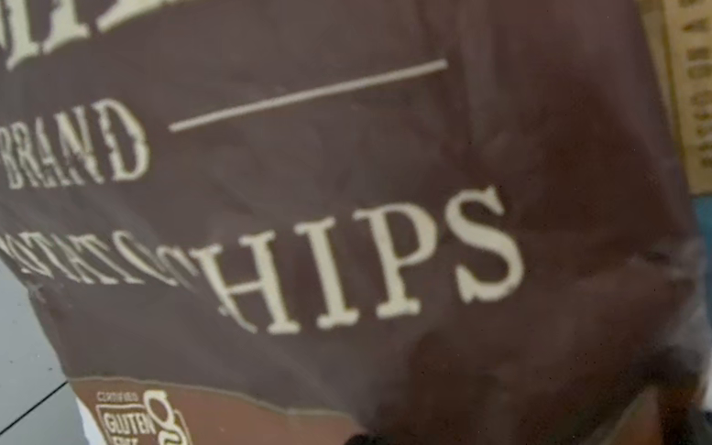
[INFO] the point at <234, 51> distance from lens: 71 millimeters.
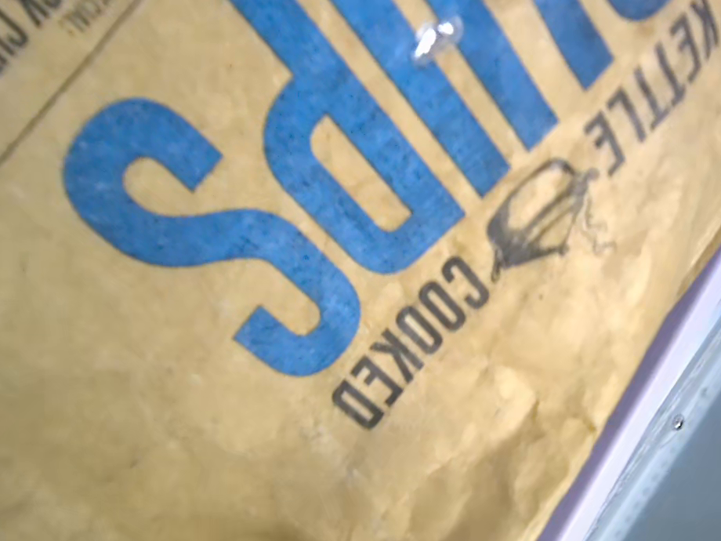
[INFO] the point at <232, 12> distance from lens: 87 millimeters.
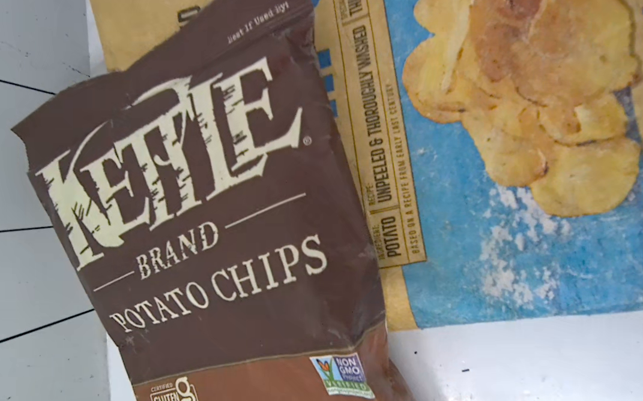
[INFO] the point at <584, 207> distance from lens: 140 millimeters.
